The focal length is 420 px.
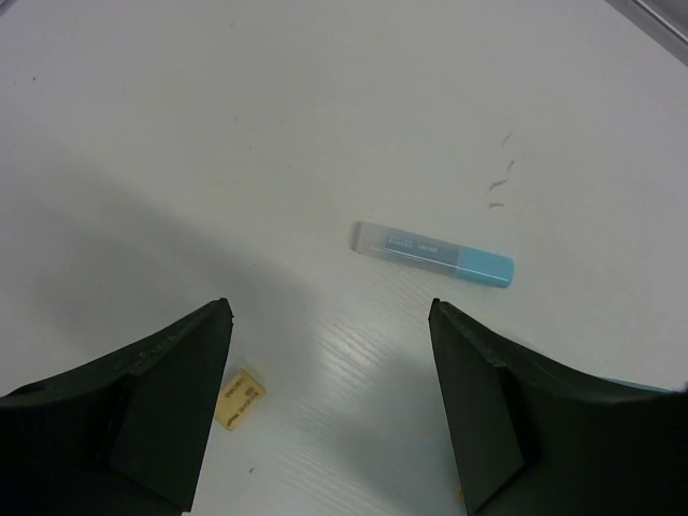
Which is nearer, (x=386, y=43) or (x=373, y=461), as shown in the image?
(x=373, y=461)

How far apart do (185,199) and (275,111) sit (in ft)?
0.296

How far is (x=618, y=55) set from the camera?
1.227 ft

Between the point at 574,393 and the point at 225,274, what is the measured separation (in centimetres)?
24.7

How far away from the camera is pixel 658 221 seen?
35.9 centimetres

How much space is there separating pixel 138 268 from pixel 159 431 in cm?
20.4

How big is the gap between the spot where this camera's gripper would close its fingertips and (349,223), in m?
0.162

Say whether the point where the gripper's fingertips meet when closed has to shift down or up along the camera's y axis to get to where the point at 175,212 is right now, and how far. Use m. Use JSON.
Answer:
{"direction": "up", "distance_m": 0.050}

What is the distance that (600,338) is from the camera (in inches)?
13.14

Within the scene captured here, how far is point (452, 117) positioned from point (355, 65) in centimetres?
8.6

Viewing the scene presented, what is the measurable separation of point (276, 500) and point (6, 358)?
0.614ft

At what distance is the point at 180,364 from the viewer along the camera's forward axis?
105mm

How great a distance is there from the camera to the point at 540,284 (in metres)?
0.329

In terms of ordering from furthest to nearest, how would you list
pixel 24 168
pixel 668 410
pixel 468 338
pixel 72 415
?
1. pixel 24 168
2. pixel 468 338
3. pixel 72 415
4. pixel 668 410

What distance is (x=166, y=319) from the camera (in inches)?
10.69

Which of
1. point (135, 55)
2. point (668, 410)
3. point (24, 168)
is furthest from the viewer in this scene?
point (135, 55)

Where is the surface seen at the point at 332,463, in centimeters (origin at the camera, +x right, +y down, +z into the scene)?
(-1.0, 13.7, 28.1)

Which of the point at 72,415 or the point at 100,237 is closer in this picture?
the point at 72,415

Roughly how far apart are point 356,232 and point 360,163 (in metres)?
0.052

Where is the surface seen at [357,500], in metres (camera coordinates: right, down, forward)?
(0.006, 0.162, 0.281)

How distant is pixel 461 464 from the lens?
11.3 centimetres

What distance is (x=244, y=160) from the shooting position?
0.967 feet

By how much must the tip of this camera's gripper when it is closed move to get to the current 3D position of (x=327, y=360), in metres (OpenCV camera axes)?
(-0.007, 0.051, 0.140)

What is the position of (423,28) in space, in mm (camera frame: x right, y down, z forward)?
(61, -186, 337)

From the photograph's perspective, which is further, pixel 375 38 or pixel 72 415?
pixel 375 38

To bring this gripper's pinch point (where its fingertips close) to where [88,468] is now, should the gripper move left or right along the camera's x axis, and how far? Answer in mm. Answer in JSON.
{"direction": "left", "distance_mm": 36}

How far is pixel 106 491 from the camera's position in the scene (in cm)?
7.4
